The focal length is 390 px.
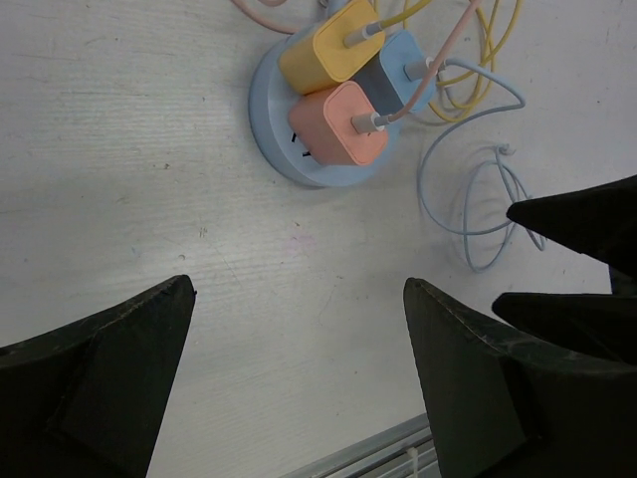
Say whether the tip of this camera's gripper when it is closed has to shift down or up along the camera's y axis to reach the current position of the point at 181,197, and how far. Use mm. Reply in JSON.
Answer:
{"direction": "up", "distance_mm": 44}

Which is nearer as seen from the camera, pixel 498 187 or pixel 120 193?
pixel 120 193

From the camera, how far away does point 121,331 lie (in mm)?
99

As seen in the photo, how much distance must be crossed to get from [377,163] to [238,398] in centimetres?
19.1

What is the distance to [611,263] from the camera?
26.6cm

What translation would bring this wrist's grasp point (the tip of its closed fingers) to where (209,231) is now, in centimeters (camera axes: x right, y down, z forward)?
(-5.9, -2.4, 9.7)

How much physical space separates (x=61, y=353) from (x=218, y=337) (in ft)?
0.618

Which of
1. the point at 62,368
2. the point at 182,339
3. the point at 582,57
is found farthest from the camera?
the point at 582,57

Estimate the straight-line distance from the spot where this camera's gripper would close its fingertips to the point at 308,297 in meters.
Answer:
0.143

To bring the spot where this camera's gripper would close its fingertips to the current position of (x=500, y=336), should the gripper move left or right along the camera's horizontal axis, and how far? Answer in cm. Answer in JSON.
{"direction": "right", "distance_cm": 4.8}

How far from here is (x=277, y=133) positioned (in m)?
0.227

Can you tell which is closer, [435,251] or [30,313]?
[30,313]

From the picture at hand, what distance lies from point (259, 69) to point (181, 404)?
8.69 inches

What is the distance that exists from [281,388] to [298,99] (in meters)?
0.205

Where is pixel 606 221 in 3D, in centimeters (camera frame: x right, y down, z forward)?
(19.1, -1.4, 25.0)

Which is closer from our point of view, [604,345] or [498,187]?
[604,345]

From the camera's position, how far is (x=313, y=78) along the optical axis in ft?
0.663

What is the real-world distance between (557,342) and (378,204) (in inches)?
6.06

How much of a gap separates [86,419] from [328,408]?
0.859 ft

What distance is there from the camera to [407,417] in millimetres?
368

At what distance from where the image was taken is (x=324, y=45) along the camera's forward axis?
7.36 inches

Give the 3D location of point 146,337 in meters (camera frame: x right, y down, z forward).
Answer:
(-0.048, 0.027, 0.113)

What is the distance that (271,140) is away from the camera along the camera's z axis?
233 mm

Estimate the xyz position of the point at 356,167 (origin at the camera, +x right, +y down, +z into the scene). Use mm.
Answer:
(30, -49, 256)

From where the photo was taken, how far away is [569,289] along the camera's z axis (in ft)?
1.551

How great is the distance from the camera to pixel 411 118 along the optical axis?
30.9 cm

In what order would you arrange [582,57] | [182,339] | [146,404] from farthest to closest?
[582,57]
[182,339]
[146,404]
